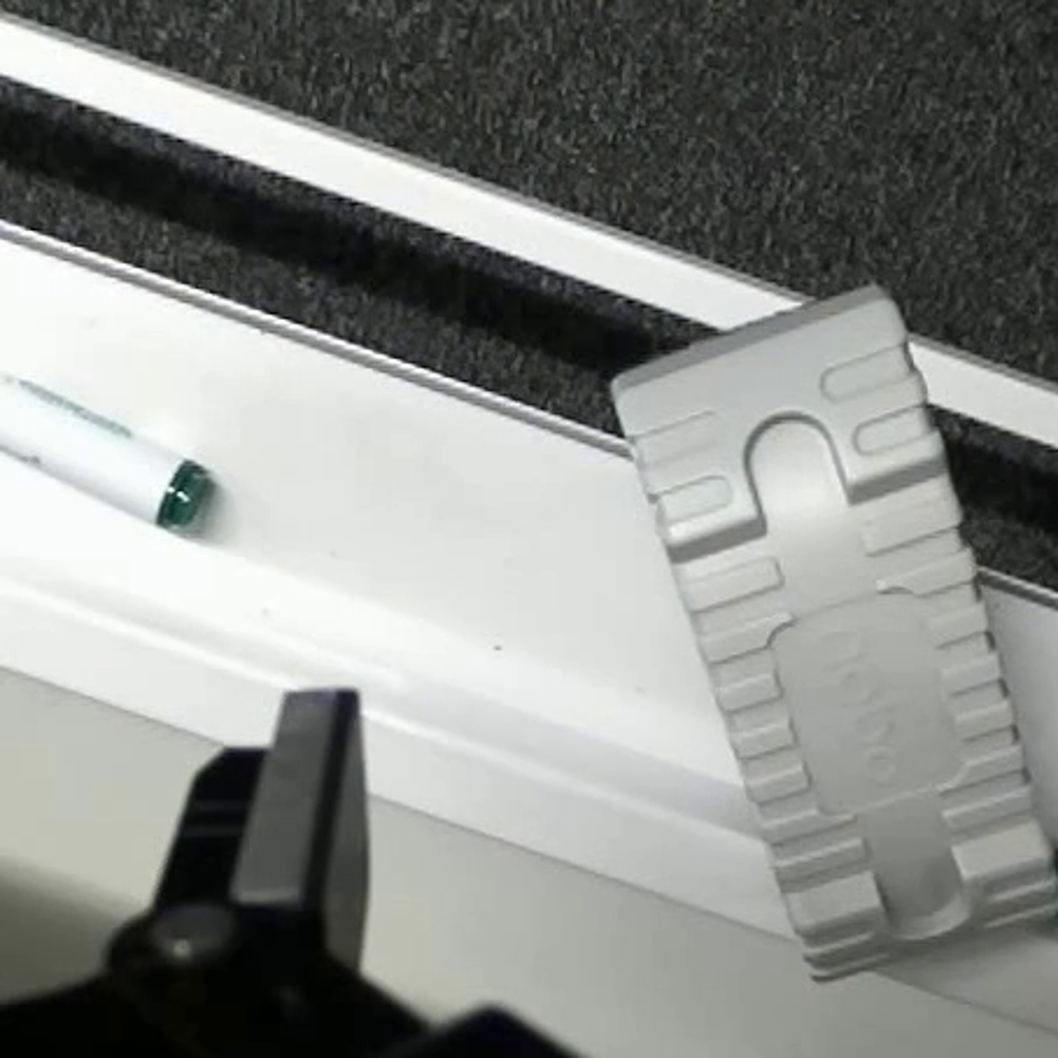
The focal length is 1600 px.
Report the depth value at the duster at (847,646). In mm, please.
Looks like 280 mm.
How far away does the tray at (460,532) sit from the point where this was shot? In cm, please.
About 34 cm from the camera.
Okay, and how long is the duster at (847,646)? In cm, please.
About 12 cm, I think.
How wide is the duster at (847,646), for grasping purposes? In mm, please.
49 mm, roughly.
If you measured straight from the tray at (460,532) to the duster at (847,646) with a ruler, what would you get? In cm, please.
Around 9 cm.
